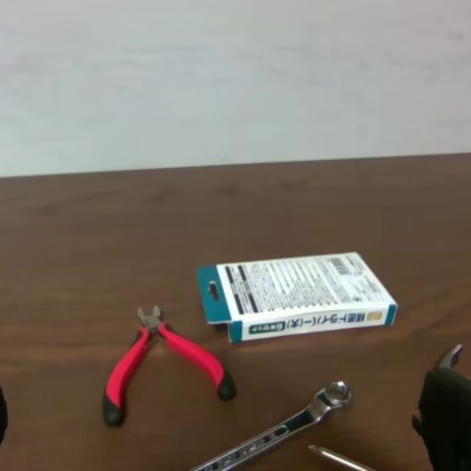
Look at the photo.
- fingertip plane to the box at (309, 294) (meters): 0.23
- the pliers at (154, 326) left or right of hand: left
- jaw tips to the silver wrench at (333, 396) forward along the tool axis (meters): 0.15
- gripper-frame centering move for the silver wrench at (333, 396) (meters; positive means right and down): 0.08, 0.14
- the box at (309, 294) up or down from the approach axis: down
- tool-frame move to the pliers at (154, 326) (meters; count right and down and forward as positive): -0.04, 0.13, 0.21
